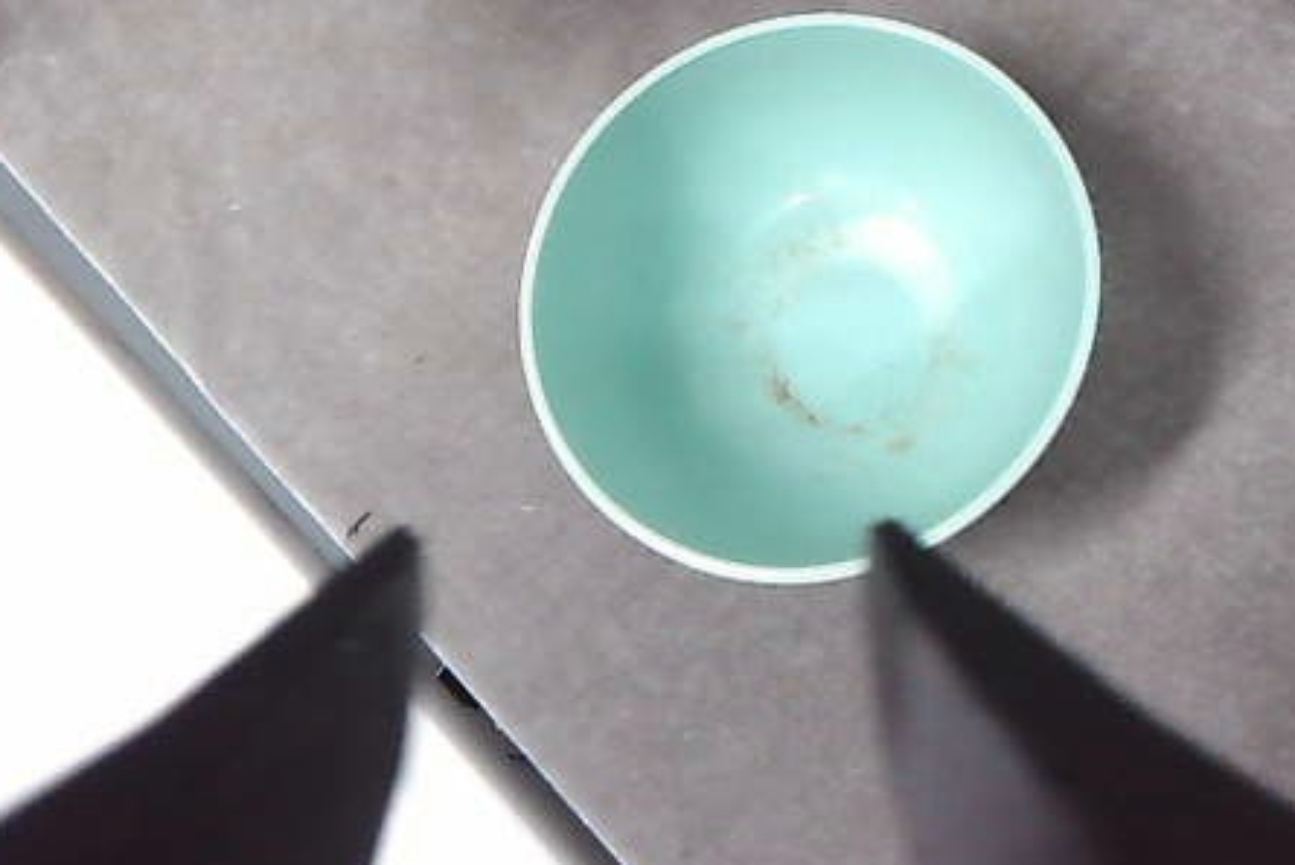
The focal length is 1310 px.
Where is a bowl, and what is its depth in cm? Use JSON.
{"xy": [810, 292], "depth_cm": 32.1}
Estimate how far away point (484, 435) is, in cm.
34.1
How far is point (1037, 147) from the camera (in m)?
0.252
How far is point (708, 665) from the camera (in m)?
0.303
